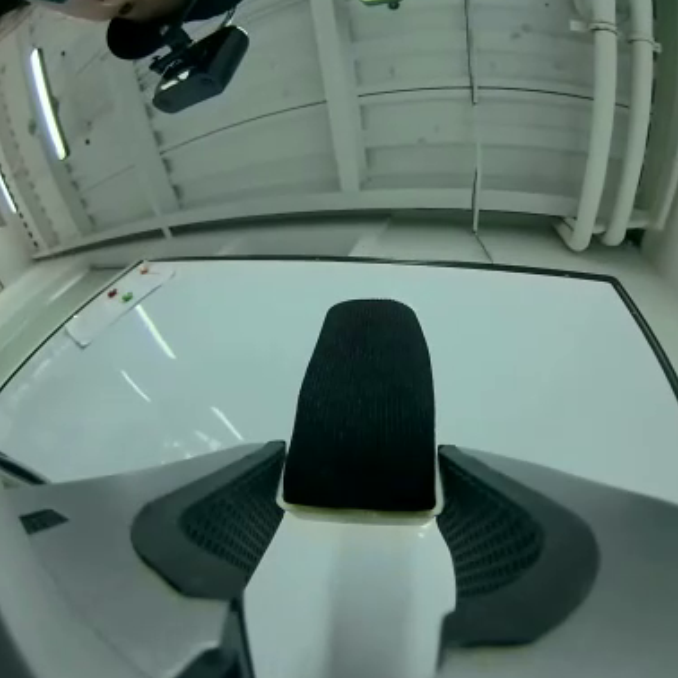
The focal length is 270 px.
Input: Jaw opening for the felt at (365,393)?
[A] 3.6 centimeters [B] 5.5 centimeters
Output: [B] 5.5 centimeters
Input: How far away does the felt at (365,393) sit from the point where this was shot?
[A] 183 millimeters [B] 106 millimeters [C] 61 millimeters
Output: [B] 106 millimeters
